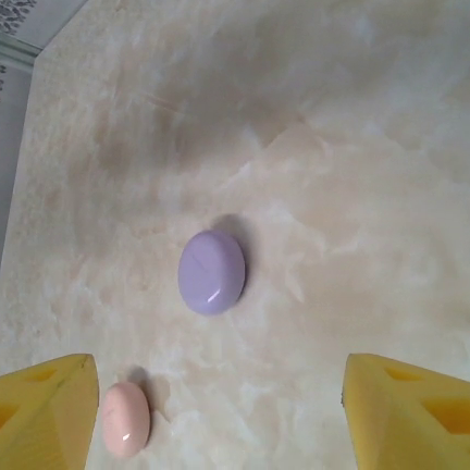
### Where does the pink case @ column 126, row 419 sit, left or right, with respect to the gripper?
left

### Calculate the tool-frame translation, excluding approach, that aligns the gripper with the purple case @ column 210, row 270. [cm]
0.5 to the left / 5.9 down

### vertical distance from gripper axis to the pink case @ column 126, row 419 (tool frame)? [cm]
17.7 down

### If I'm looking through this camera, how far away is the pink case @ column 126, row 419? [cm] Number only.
28.6

